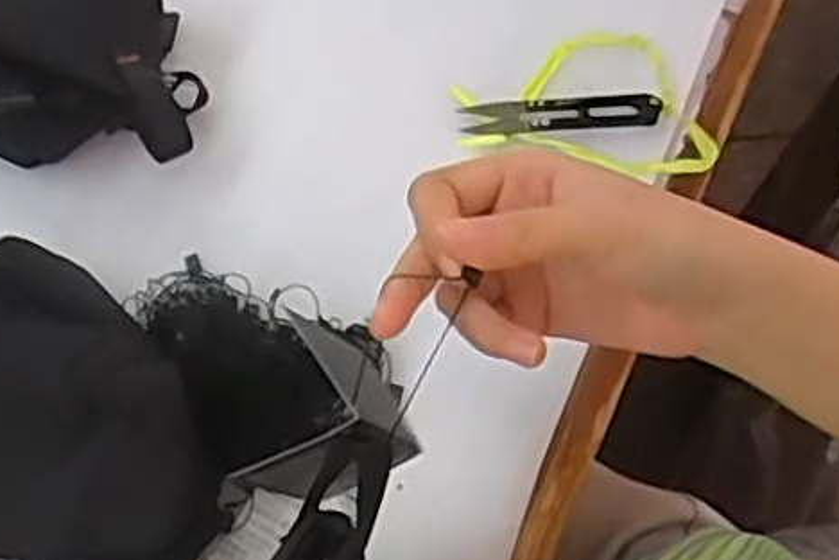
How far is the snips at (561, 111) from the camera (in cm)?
56.5
